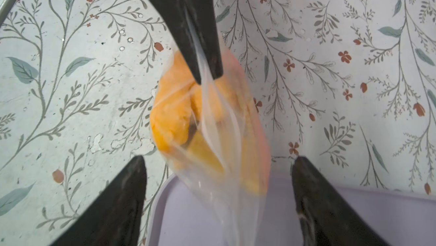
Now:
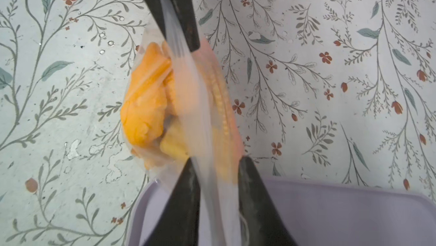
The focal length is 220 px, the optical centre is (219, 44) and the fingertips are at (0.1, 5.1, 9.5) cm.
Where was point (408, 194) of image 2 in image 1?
[429, 199]
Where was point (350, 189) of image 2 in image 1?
[369, 192]
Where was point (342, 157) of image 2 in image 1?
[360, 159]
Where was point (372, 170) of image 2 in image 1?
[392, 173]
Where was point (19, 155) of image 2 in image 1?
[46, 147]
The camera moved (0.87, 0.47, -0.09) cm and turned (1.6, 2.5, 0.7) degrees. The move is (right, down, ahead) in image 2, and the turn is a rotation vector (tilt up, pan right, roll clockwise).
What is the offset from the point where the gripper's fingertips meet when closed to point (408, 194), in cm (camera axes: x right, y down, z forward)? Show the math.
Match in image 1: (429, 199)
Lens distortion: small, but non-square pixels can throw off triangulation
Estimated depth ≈ 23.1 cm
Right of the camera ≈ 19.9 cm
Down from the camera ≈ 14.6 cm
From the fingertips = (right, down, depth) - fingertips = (19.9, 14.6, 23.1) - (0.1, 5.1, 9.5) = (19.8, 9.5, 13.6) cm
Between the fingers? no
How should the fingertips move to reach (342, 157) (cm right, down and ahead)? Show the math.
Match in image 1: (360, 159)
Lens distortion: small
Corrected for the turn = (360, 159) rotated by (-1.6, -2.5, -0.7) degrees = (350, 162)
Disparity in x = 350 - 342 = 8 px, too small to triangulate
Estimated depth ≈ 23.8 cm
Right of the camera ≈ 13.3 cm
Down from the camera ≈ 11.4 cm
From the fingertips = (right, down, depth) - fingertips = (13.3, 11.4, 23.8) - (0.1, 5.1, 9.5) = (13.2, 6.3, 14.3) cm
Between the fingers? no
